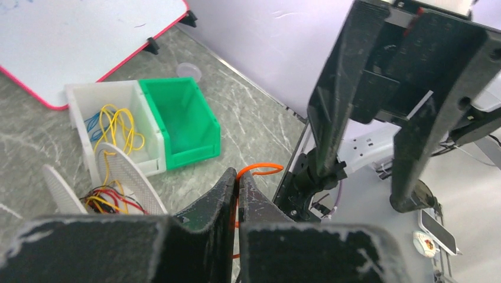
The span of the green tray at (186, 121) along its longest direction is 0.18 m.
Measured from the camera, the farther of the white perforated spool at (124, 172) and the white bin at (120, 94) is the white bin.
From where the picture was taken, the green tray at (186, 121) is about 0.59 m away.
